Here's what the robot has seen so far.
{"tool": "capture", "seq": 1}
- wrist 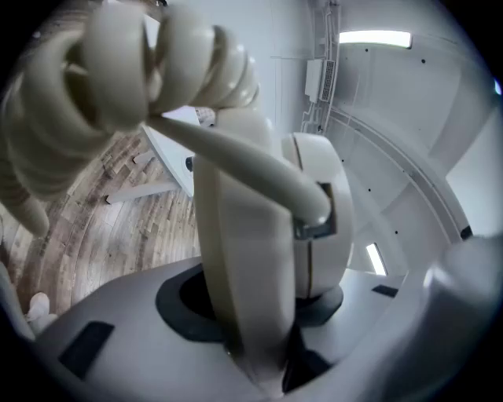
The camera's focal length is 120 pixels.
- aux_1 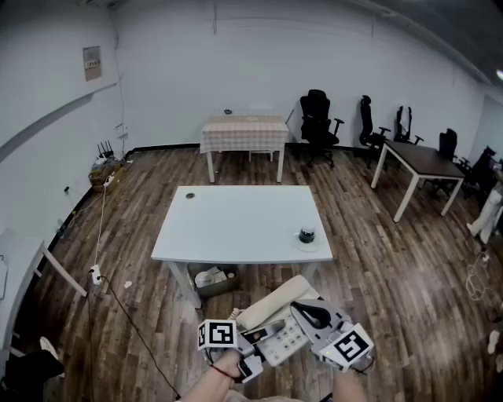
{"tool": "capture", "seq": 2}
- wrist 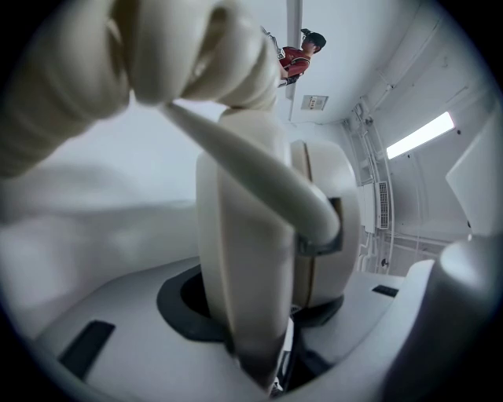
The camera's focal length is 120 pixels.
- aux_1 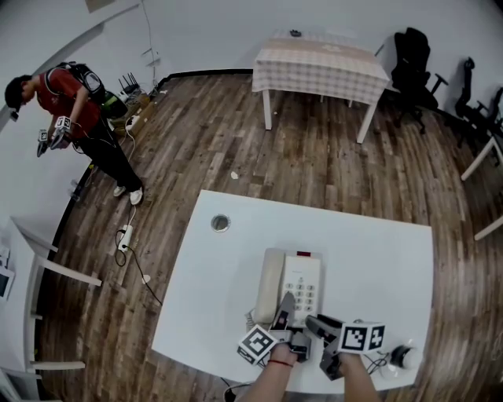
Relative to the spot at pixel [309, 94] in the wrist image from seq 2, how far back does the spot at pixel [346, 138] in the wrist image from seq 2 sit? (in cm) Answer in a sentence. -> The spot at pixel [346, 138] in the wrist image from seq 2 is more remote from the camera than the spot at pixel [309, 94] in the wrist image from seq 2 by 59 centimeters.
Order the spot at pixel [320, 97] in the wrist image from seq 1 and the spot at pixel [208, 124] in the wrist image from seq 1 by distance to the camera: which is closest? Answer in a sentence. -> Between the spot at pixel [320, 97] in the wrist image from seq 1 and the spot at pixel [208, 124] in the wrist image from seq 1, the lens is nearest to the spot at pixel [320, 97] in the wrist image from seq 1.
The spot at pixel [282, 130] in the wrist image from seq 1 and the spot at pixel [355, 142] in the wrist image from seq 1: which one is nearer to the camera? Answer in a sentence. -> In the comparison between the spot at pixel [282, 130] in the wrist image from seq 1 and the spot at pixel [355, 142] in the wrist image from seq 1, the closer to the camera is the spot at pixel [355, 142] in the wrist image from seq 1.
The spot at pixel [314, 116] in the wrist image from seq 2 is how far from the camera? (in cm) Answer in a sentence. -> The z-distance from the camera to the spot at pixel [314, 116] in the wrist image from seq 2 is 220 centimeters.
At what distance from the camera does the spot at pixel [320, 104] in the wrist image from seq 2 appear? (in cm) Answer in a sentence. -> Looking through the camera, the spot at pixel [320, 104] in the wrist image from seq 2 is about 184 centimeters away.
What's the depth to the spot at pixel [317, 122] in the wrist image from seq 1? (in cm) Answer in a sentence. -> The estimated depth of the spot at pixel [317, 122] in the wrist image from seq 1 from the camera is 233 centimeters.
